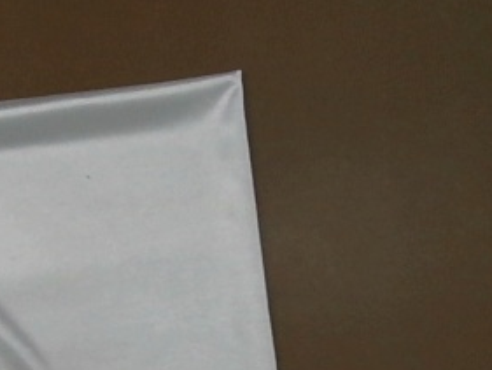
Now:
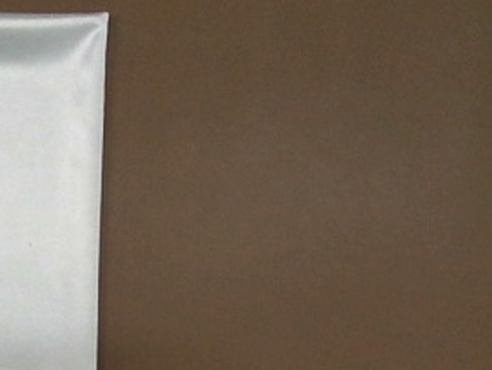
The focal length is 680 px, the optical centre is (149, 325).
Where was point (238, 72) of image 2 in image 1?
[371, 106]
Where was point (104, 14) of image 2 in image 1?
[237, 72]
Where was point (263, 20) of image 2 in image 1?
[386, 55]
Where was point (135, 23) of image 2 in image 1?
[265, 77]
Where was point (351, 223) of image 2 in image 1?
out of view
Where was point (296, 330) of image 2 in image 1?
[471, 341]
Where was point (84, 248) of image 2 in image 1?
[251, 294]
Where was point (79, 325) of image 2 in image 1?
out of view
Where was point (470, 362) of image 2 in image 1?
out of view
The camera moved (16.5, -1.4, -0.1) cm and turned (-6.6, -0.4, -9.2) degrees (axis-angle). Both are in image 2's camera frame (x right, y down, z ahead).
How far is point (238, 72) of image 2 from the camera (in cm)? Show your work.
Same point in image 1: (371, 106)
Lens distortion: small
With the camera's turn undone = (371, 106) rotated by (6.6, 0.4, 9.2) degrees = (426, 57)
Parallax in x = 426 - 238 = 188 px
Pixels from centre = 426 - 149 = 277 px
Depth = (focal length · move right - pixels from centre · move ahead) / parallax = (680 · 16.5 - 277 · (-0.1)) / 188 = (11220 - (-27.7)) / 188 = 11247.7 / 188 = 59.8 cm
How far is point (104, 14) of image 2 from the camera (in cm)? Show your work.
Same point in image 1: (237, 72)
Lens distortion: small
With the camera's turn undone = (237, 72) rotated by (6.6, 0.4, 9.2) degrees = (294, -3)
Parallax in x = 294 - 104 = 190 px
Pixels from centre = 294 - 149 = 145 px
Depth = (focal length · move right - pixels from centre · move ahead) / parallax = (680 · 16.5 - 145 · (-0.1)) / 190 = (11220 - (-14.5)) / 190 = 11234.5 / 190 = 59.1 cm
